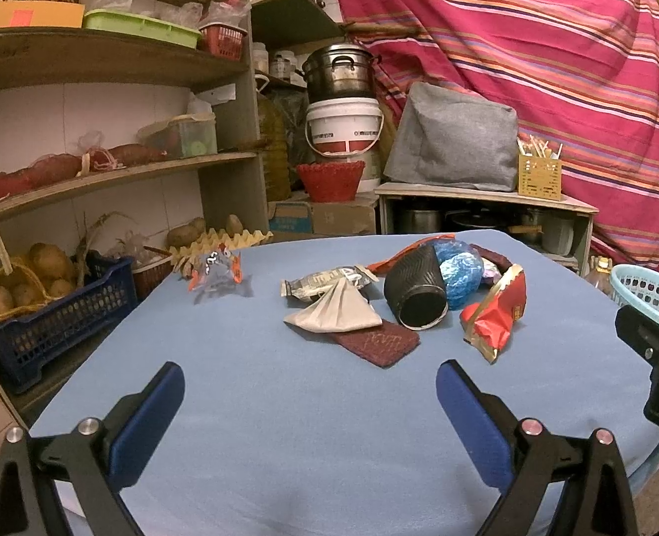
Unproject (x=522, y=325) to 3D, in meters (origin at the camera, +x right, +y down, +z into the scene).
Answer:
(0.222, 0.064, 0.295)

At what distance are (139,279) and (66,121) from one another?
1.511 ft

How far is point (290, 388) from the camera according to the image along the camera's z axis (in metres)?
0.25

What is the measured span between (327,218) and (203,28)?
2.266 ft

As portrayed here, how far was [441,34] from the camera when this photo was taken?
3.103ft

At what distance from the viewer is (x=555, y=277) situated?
1.292ft

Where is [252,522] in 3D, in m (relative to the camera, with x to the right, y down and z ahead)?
(-0.042, 0.150, 0.129)

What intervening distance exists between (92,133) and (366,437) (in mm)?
766

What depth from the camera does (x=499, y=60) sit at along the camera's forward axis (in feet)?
2.90

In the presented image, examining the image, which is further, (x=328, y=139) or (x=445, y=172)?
(x=328, y=139)

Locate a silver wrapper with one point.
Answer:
(323,282)

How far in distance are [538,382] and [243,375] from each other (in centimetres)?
27.2

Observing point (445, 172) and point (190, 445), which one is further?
point (445, 172)

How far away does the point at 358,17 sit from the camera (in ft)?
3.48

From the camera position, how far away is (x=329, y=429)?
20.1 centimetres

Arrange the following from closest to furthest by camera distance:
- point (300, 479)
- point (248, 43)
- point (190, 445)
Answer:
point (300, 479)
point (190, 445)
point (248, 43)

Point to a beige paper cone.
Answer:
(338, 312)

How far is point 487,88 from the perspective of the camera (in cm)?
97.7

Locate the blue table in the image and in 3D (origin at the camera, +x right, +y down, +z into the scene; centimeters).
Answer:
(308, 433), at (-1.4, 12.0, 19.8)

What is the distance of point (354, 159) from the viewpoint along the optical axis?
1.09m
